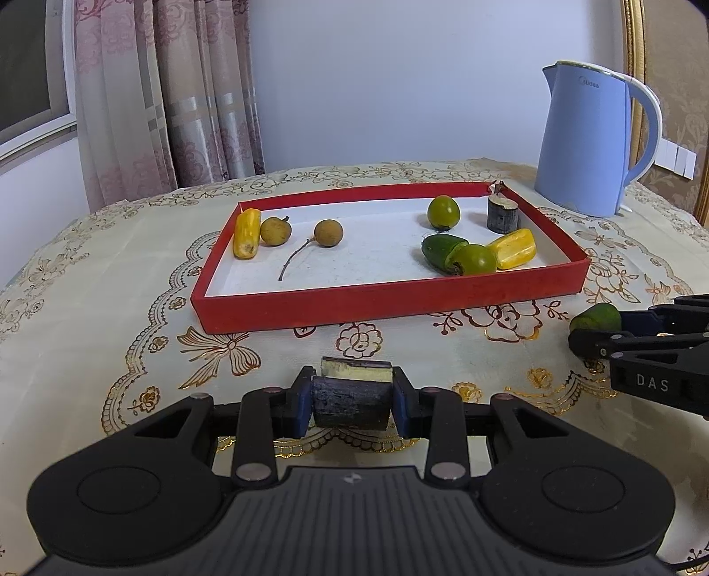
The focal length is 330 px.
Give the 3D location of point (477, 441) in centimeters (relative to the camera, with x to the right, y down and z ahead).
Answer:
(6.4, 7.4, 14.8)

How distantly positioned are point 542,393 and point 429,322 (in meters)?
0.093

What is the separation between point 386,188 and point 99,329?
0.337 metres

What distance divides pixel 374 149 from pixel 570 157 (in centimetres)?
84.6

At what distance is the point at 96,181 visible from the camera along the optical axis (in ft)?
2.129

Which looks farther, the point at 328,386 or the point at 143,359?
the point at 143,359

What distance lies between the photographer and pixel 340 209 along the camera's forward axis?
36.9 centimetres

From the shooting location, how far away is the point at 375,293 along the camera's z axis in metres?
0.216

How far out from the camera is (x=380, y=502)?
0.171 feet

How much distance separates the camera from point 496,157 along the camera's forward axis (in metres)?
1.008

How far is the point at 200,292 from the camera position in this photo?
22.3 cm

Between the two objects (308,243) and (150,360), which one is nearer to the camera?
(150,360)

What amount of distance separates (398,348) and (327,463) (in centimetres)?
9.0

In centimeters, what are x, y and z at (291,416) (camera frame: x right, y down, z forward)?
(-1.8, 3.6, 9.2)

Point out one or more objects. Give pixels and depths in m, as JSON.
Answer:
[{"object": "embroidered tablecloth", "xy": [111, 310], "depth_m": 0.259}, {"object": "blue electric kettle", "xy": [590, 142], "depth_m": 0.346}, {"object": "red tray", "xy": [390, 299], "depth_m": 0.221}]

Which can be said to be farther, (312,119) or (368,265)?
(312,119)

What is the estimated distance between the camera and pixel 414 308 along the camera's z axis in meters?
0.229

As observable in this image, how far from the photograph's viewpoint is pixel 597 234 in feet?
1.117
